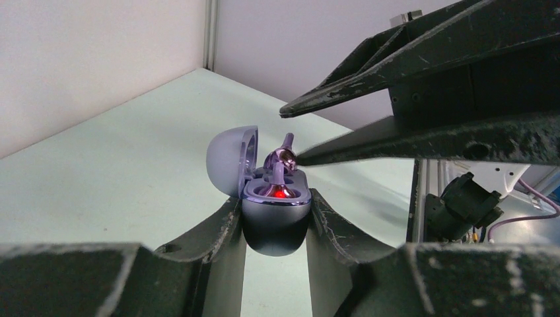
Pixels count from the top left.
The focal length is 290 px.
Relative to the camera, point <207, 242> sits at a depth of eight centimetres.
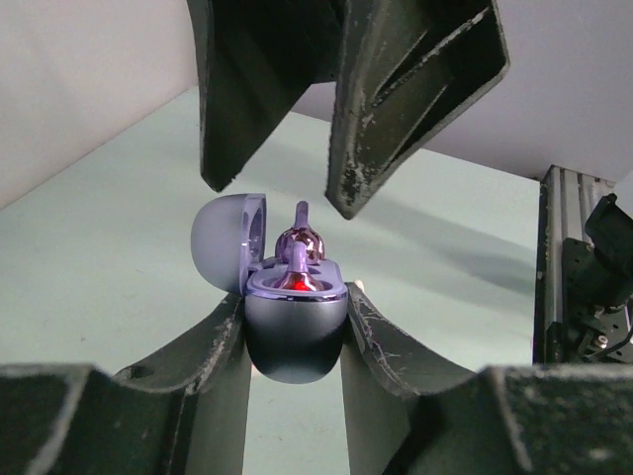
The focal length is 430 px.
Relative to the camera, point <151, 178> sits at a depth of sixty-five centimetres.
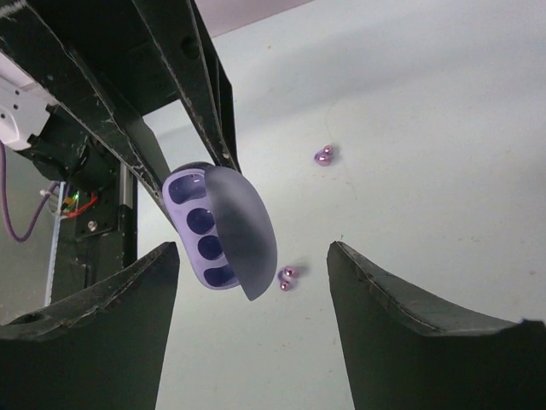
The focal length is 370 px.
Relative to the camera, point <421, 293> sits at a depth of nine centimetres.
